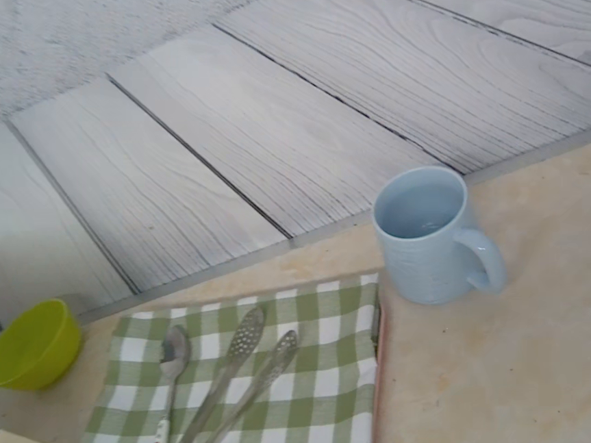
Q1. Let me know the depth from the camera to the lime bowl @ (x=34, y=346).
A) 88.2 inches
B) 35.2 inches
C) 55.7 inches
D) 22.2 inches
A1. D) 22.2 inches

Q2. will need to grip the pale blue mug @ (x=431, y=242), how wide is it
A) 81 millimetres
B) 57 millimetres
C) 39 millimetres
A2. A) 81 millimetres

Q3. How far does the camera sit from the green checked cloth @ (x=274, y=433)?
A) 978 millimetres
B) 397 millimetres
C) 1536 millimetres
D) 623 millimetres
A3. B) 397 millimetres

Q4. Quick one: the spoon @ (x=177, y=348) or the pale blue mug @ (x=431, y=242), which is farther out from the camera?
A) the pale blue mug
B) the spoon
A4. B) the spoon

